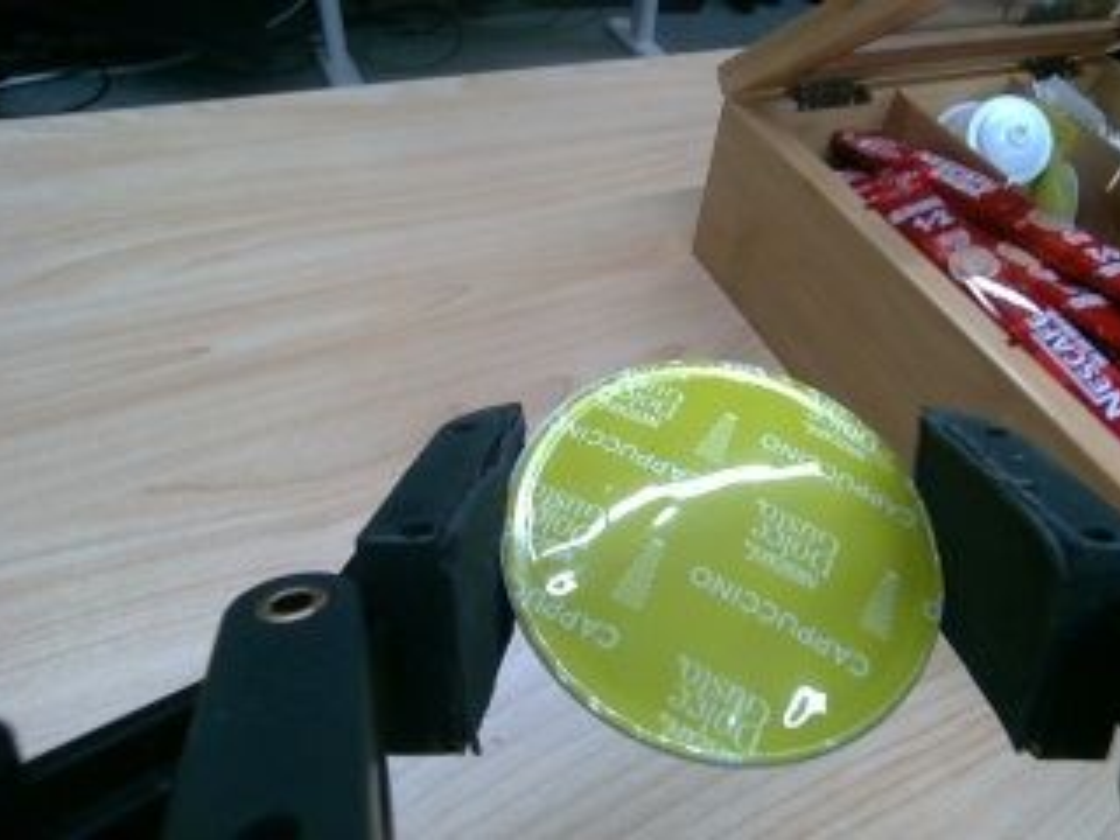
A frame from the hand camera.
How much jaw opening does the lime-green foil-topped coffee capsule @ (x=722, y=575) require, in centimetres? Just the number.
4.5
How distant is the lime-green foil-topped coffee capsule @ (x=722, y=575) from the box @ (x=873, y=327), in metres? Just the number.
0.198
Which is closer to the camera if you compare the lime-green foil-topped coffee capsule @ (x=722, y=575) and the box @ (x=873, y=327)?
lime-green foil-topped coffee capsule
